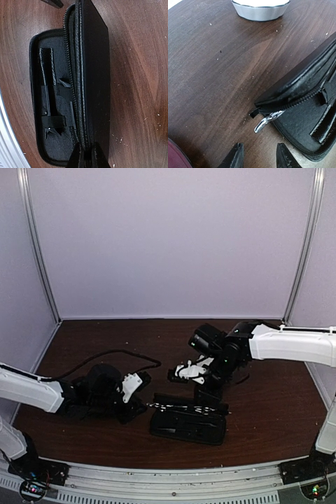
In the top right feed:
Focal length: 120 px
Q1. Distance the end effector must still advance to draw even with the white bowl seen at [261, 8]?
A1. approx. 17.2 cm

